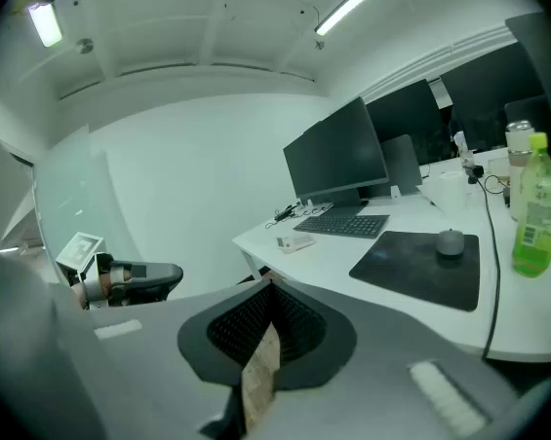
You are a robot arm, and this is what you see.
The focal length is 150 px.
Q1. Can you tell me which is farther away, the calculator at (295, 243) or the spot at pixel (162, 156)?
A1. The spot at pixel (162, 156), it's more distant.

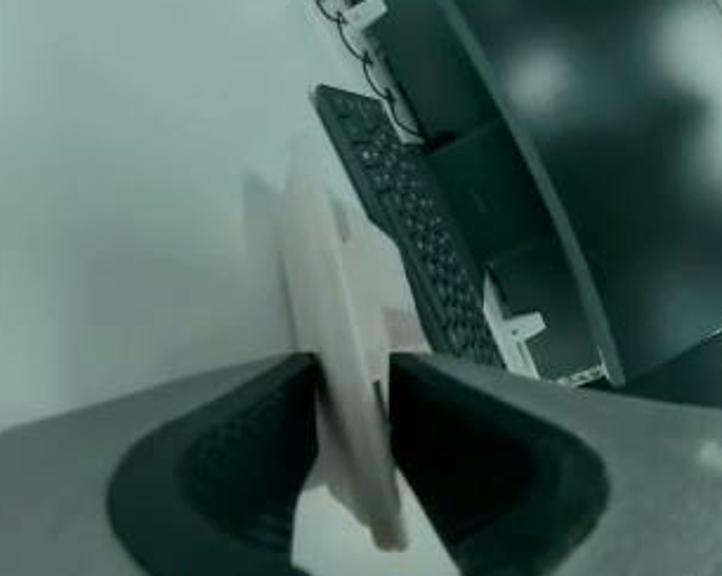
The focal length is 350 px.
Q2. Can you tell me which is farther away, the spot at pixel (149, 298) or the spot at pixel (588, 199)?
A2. The spot at pixel (588, 199), it's more distant.

